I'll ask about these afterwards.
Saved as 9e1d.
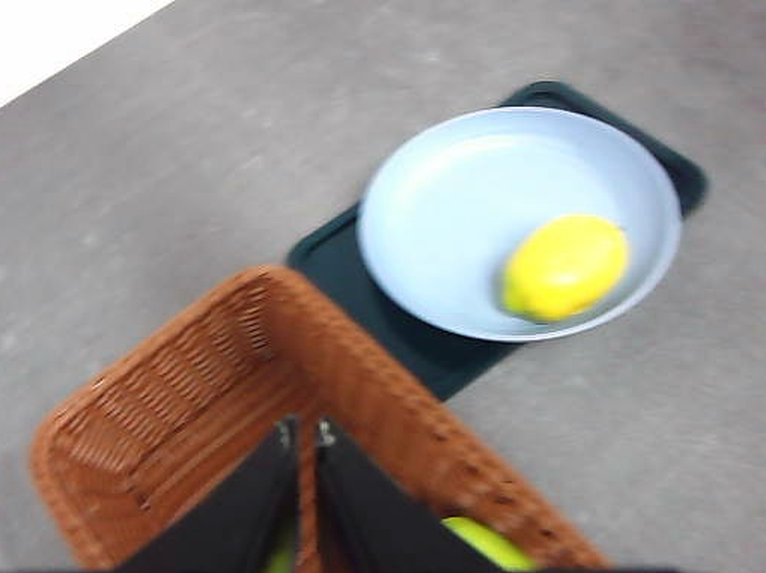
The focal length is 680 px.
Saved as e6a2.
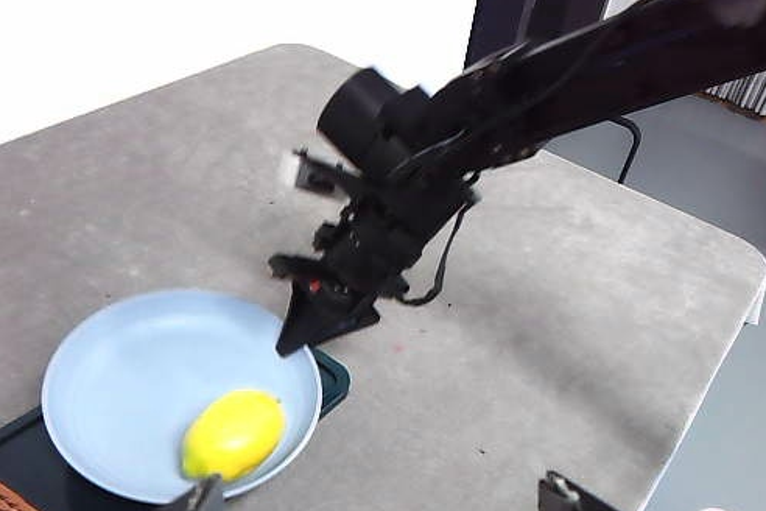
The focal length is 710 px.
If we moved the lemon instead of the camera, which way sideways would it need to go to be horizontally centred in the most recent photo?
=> Right
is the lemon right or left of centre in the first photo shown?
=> Right
